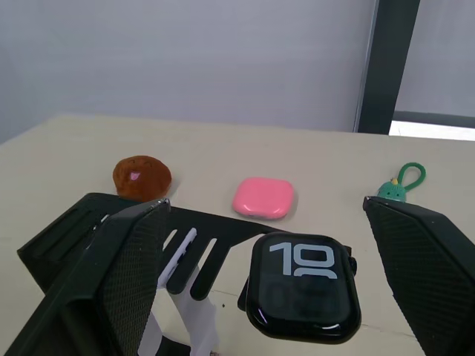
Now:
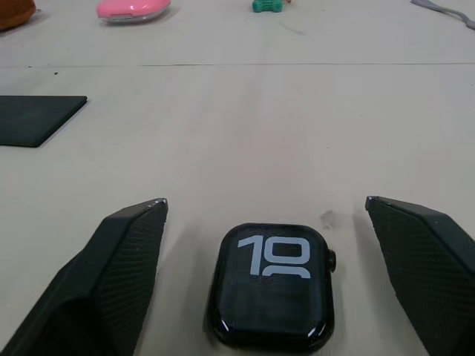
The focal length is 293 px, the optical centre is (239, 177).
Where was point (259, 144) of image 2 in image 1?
out of view
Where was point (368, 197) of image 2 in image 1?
on the gripper
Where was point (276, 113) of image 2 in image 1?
out of view
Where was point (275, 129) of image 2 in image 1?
out of view
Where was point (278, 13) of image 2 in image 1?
hidden
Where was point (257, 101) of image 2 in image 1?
out of view
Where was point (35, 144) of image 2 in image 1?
out of view
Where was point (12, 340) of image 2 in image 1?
on the gripper
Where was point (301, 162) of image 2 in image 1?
out of view
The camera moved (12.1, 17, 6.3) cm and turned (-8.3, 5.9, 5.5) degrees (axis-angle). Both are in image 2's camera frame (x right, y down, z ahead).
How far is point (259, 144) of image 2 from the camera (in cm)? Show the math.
Same point in image 1: out of view, so can't triangulate
Depth by eye ~ 15.7 cm
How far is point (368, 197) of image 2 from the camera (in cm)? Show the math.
Same point in image 1: it moves with the camera, so can't triangulate
Depth by eye ~ 10.1 cm
